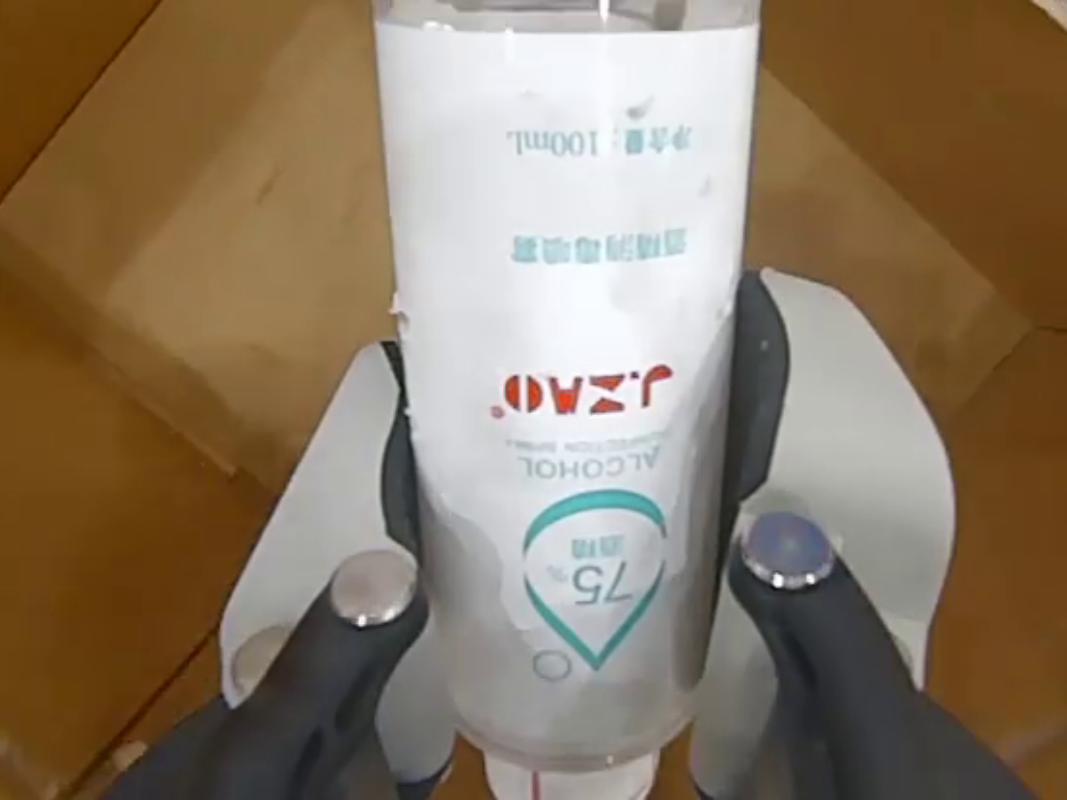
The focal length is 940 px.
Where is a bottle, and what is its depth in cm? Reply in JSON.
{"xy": [564, 106], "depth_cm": 7.8}
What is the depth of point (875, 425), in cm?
9.4
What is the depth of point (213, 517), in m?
0.284
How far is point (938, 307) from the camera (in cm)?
31.6
